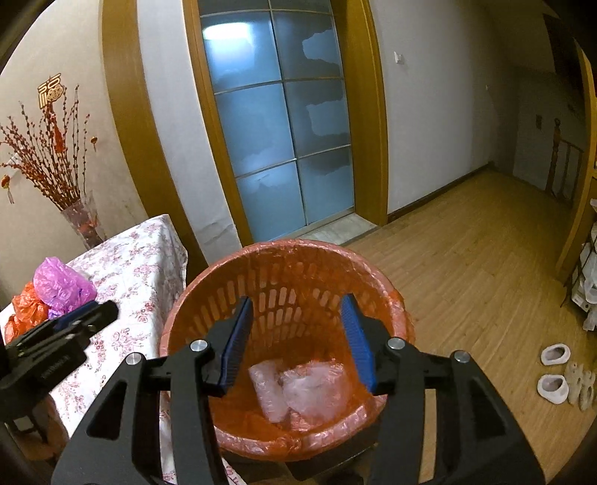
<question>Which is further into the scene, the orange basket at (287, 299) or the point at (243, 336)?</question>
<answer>The orange basket at (287, 299).</answer>
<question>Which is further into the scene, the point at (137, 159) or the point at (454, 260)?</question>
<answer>The point at (454, 260).</answer>
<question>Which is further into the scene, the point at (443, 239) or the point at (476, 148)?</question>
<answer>The point at (476, 148).</answer>
